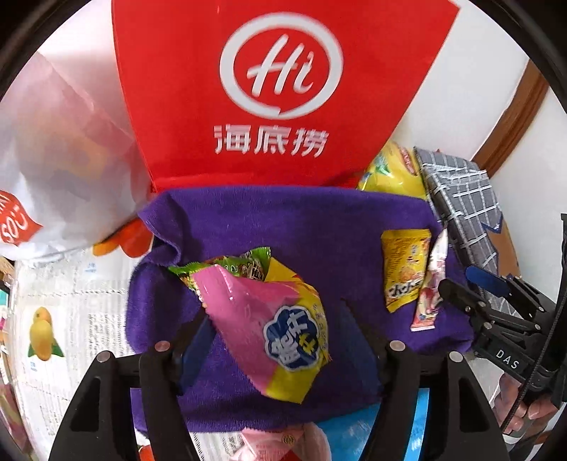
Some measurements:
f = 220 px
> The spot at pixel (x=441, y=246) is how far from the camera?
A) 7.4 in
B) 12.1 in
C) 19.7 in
A)
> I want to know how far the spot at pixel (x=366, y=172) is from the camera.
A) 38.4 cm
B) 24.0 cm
B)
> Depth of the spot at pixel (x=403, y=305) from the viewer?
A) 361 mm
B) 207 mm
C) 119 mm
B)
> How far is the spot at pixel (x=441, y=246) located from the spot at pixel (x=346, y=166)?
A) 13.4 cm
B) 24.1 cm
A)
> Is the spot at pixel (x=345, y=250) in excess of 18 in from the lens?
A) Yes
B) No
B)
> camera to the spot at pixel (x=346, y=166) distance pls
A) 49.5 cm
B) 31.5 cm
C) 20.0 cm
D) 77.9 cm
C)
